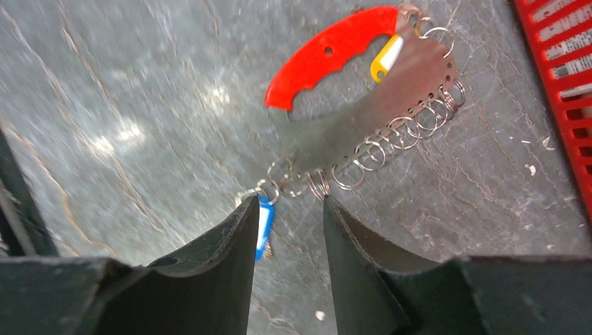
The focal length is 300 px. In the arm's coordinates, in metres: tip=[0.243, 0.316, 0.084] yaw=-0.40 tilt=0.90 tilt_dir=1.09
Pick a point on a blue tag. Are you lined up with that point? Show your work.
Blue tag: pixel (266, 209)
Going straight down, the gripper lands at: (281, 193)
Gap right in the image: about -0.011 m
Gap up in the image: about -0.011 m
Image right, in the arm's axes = (cos(yaw), sin(yaw)) = (cos(-0.40), sin(-0.40)) = (0.921, -0.389)
Image up, in the arm's axes = (-sin(yaw), cos(yaw)) = (0.389, 0.921)
Move = gap right * image right + gap up * image up = -0.011 * (0.921, -0.389) + (-0.011) * (0.389, 0.921) = (-0.014, -0.006) m
Goal = tip + move = (0.243, 0.316) + (-0.014, -0.006) = (0.229, 0.310) m
Distance to move = sqrt((-0.014)^2 + (-0.006)^2) = 0.015 m
Lined up (within 0.02 m)? 0.015 < 0.02, so yes
